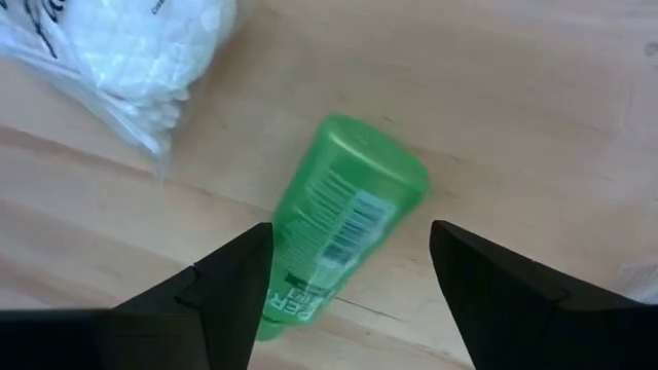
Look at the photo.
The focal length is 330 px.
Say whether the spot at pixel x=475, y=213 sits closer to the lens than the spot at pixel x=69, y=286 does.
Yes
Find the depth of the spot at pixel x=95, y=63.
Seen from the camera, the spot at pixel x=95, y=63 lies at a depth of 9.8 cm.
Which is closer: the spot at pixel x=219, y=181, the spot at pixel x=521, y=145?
Of the two, the spot at pixel x=219, y=181 and the spot at pixel x=521, y=145, the one nearest the camera is the spot at pixel x=521, y=145.
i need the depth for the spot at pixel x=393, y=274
Looking through the camera, the spot at pixel x=393, y=274 is about 13.6 cm away.
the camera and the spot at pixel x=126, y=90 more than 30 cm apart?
No
